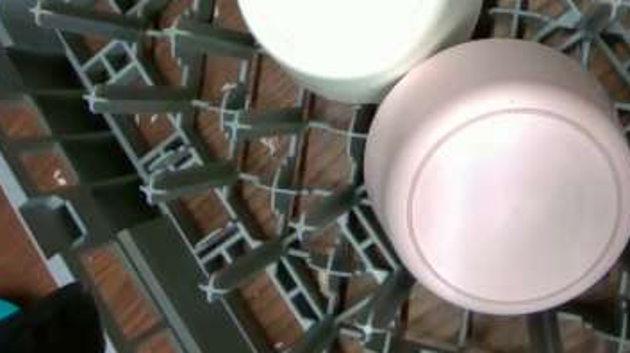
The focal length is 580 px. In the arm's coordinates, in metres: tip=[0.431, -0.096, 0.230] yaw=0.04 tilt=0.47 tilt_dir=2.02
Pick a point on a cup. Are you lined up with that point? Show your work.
Cup: at (500, 177)
Where the gripper would land: (444, 196)
Offset right in the picture ~ 0.020 m
Offset up in the picture ~ 0.008 m
Picture right, in the arm's axes = (cos(yaw), sin(yaw)) = (cos(0.04), sin(0.04)) = (0.999, 0.040)
Picture up, in the arm's axes = (-sin(yaw), cos(yaw)) = (-0.040, 0.999)
Move = offset right * picture right + offset up * picture up = 0.020 * (0.999, 0.040) + 0.008 * (-0.040, 0.999) = (0.020, 0.009) m
Target = tip + move = (0.431, -0.096) + (0.020, 0.009) = (0.451, -0.087) m
Length of the move = sqrt(0.020**2 + 0.009**2) = 0.022 m
Lined up (within 0.02 m)? 0.022 >= 0.02, so no
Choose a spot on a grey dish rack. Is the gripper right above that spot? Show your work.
Grey dish rack: at (72, 9)
Where the gripper would land: (444, 196)
Offset right in the picture ~ -0.194 m
Offset up in the picture ~ 0.083 m
Picture right, in the arm's axes = (cos(yaw), sin(yaw)) = (cos(0.04), sin(0.04)) = (0.999, 0.040)
Picture up, in the arm's axes = (-sin(yaw), cos(yaw)) = (-0.040, 0.999)
Move = offset right * picture right + offset up * picture up = -0.194 * (0.999, 0.040) + 0.083 * (-0.040, 0.999) = (-0.197, 0.075) m
Target = tip + move = (0.431, -0.096) + (-0.197, 0.075) = (0.234, -0.021) m
Length of the move = sqrt((-0.197)**2 + 0.075**2) = 0.211 m
Lined up (within 0.02 m)? 0.211 >= 0.02, so no
